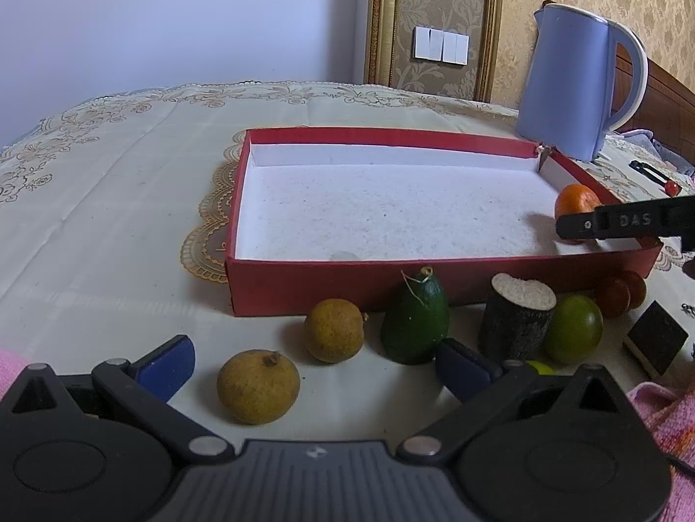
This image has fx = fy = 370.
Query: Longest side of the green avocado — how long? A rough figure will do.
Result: It's about 43mm long.
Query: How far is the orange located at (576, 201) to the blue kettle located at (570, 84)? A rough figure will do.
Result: About 292mm, straight-line.
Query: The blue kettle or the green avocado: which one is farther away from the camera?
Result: That would be the blue kettle.
